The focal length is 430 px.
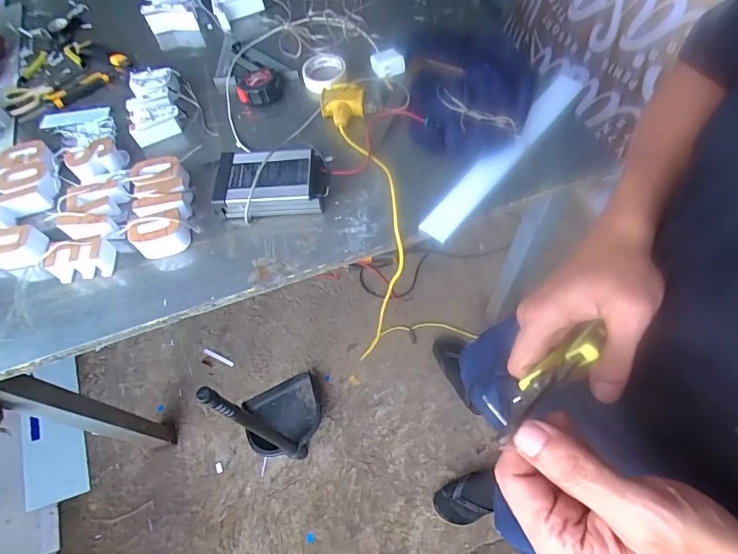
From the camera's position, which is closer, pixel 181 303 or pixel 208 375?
pixel 181 303

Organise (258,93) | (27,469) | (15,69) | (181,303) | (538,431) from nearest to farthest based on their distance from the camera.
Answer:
1. (538,431)
2. (181,303)
3. (258,93)
4. (15,69)
5. (27,469)

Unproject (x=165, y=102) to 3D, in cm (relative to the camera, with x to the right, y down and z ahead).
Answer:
(-41.6, -35.6, 87.8)

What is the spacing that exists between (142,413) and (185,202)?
3.314 ft

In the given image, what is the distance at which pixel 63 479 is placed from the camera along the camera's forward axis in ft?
4.22

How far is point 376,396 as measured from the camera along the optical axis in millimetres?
1324

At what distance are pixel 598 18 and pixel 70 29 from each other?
1577mm

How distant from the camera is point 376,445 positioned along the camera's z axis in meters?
1.27

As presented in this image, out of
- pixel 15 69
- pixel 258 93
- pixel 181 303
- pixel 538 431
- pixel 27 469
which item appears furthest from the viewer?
pixel 27 469

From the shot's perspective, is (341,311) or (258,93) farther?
(341,311)

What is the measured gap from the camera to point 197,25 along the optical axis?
1116 millimetres

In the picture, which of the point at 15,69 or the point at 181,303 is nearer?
the point at 181,303

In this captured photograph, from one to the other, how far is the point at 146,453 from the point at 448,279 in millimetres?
1108

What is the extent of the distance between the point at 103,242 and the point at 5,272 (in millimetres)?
225

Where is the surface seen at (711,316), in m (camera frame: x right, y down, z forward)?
(0.189, 0.022, 0.237)

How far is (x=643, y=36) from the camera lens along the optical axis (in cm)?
130.1

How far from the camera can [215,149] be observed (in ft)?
2.81

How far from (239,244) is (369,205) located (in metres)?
0.23

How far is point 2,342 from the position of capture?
2.227 feet

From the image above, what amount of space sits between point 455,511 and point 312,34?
4.116 ft

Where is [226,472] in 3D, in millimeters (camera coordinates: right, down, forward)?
(-424, 582, 1275)

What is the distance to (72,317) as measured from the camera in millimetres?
674

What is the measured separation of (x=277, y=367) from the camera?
1403mm
